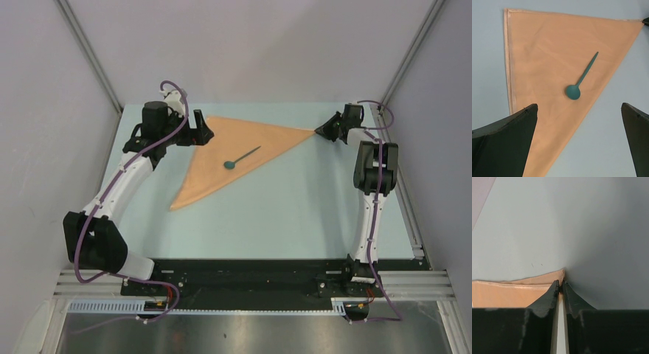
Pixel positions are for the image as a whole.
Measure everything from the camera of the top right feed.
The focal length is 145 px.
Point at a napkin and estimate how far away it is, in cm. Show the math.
Position in the image: (546, 47)
Opposite edges: (562, 150), (574, 15)
Size in the image = √((574 - 562)² + (150 - 15)²) = 136 px
True size ≈ 39.0 cm
Depth = focal length · true size / size in the image = 145 · 39.0 / 136 = 41.6 cm
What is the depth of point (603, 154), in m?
0.395
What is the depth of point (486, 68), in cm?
33.5
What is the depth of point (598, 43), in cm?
45.3
